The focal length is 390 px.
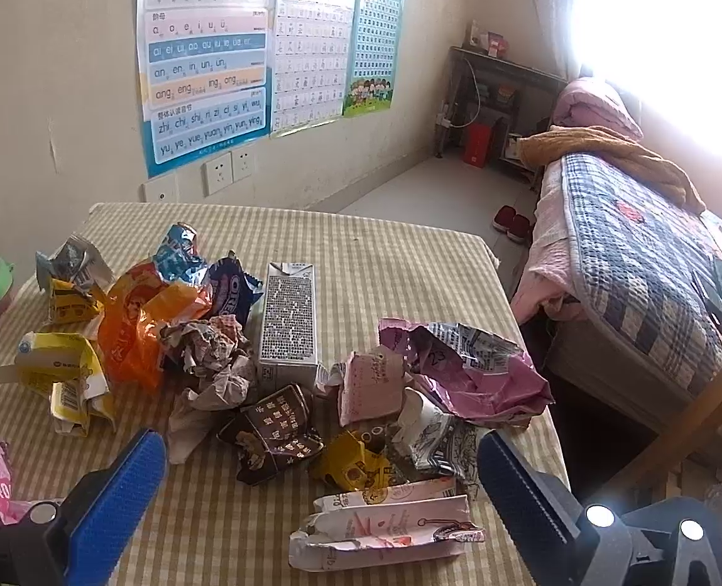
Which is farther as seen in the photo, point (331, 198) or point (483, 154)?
point (483, 154)

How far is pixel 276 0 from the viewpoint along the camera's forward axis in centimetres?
75.3

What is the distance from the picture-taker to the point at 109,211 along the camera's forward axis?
1.509 feet

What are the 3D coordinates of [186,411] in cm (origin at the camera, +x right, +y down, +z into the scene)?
(-10.9, 7.3, 21.6)

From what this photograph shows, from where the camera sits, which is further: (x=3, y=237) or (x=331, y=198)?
(x=331, y=198)

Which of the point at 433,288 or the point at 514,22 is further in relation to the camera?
the point at 514,22

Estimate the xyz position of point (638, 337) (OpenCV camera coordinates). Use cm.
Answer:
(33.2, 4.3, 37.0)

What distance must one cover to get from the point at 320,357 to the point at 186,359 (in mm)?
120

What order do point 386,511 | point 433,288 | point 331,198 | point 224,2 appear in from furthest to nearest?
1. point 331,198
2. point 224,2
3. point 433,288
4. point 386,511

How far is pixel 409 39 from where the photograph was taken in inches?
57.56

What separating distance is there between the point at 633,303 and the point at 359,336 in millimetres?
329

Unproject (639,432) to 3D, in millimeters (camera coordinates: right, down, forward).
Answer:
(444, 201, 457)

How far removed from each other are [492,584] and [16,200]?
78.4 cm

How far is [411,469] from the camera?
8.45 inches

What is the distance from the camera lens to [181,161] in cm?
75.7

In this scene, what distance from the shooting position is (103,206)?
470 millimetres

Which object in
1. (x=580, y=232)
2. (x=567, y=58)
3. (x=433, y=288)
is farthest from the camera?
(x=567, y=58)

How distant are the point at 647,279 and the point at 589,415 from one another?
22.6cm

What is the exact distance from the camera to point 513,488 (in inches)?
3.19

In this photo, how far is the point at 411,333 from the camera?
27.3 cm

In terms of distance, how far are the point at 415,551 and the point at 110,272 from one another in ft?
1.166

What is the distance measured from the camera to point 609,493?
448 mm

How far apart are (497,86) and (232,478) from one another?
8.684 feet
